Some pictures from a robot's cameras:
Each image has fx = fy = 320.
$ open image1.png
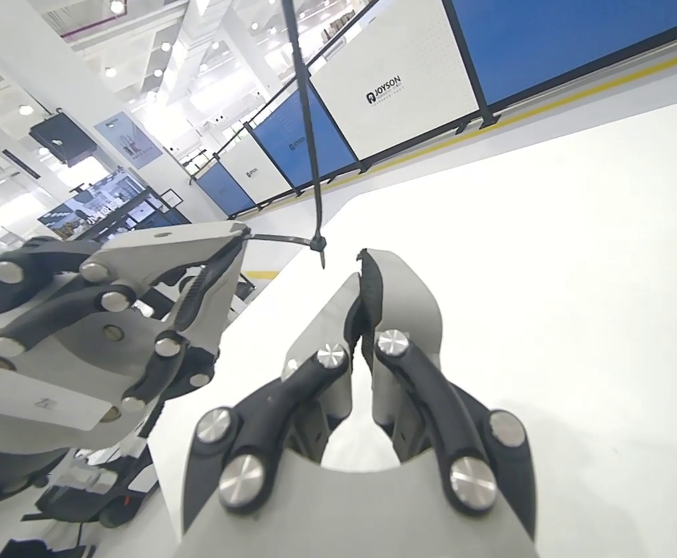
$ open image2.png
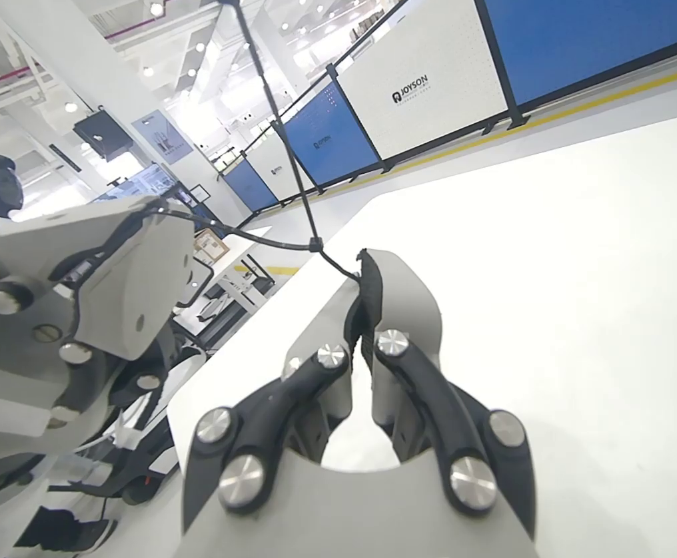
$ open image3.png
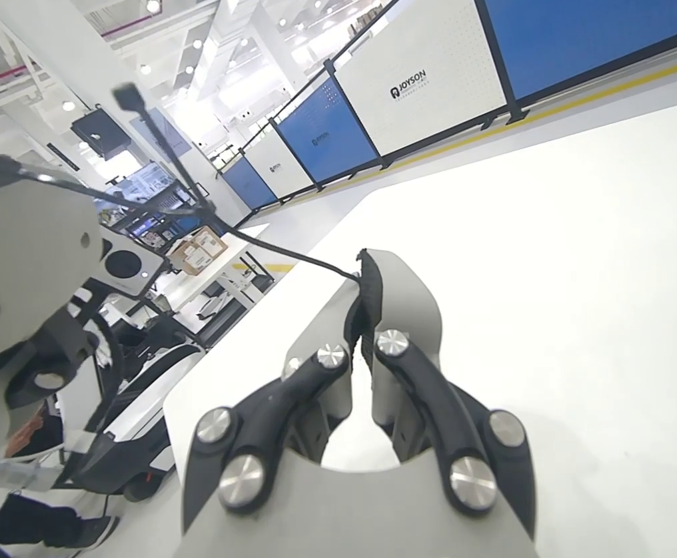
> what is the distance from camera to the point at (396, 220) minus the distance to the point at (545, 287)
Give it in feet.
About 0.9 ft.
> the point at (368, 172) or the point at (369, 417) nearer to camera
The nearer one is the point at (369, 417).
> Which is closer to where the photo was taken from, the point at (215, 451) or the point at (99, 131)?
The point at (215, 451) is nearer the lens.
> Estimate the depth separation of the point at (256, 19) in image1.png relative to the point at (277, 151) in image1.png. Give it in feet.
Roughly 4.6 ft.
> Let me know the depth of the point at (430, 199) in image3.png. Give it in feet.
I'd estimate 1.5 ft.
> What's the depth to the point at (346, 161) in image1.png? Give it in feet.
The point at (346, 161) in image1.png sits about 10.3 ft away.
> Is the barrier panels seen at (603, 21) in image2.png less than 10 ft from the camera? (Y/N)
Y
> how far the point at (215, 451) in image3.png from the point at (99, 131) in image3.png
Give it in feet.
My estimate is 18.8 ft.
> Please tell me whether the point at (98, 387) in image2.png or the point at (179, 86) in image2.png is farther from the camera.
I'd go with the point at (179, 86) in image2.png.
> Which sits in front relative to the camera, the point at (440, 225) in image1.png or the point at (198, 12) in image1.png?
The point at (440, 225) in image1.png, by the look of it.
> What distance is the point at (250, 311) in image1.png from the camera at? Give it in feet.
Looks like 1.8 ft.
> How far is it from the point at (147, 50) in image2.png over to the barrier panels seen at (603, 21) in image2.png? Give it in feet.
Somewhere around 20.5 ft.
